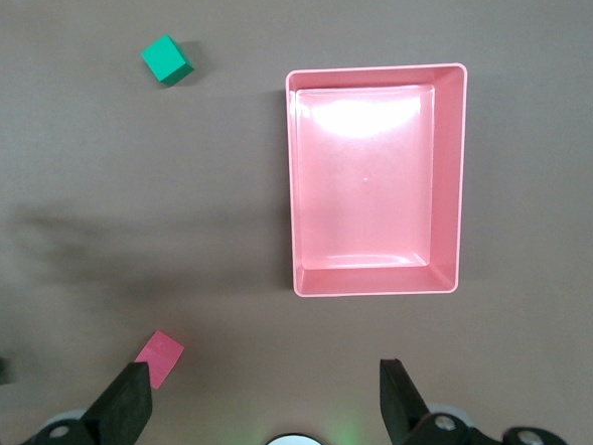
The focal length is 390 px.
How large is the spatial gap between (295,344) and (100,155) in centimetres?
47.1

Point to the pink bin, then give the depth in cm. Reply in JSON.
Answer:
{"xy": [375, 177], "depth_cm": 64.2}

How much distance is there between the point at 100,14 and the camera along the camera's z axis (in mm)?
601

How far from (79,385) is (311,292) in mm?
507

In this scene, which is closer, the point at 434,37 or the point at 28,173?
the point at 434,37

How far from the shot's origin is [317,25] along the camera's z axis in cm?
59.8

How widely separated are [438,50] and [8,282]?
835 millimetres

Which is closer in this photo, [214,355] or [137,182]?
[137,182]

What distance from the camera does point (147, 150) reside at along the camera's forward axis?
641mm

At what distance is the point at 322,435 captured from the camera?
2.430 feet

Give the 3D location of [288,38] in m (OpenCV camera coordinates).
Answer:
(-0.013, -0.285, 0.603)

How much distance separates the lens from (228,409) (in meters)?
0.73

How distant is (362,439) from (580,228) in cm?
54.1

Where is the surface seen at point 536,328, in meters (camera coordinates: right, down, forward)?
(0.423, 0.188, 0.687)

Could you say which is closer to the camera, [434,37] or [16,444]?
[434,37]

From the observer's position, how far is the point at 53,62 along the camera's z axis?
616 millimetres

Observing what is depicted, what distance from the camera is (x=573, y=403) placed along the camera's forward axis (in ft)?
2.34

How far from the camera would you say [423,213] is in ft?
2.14
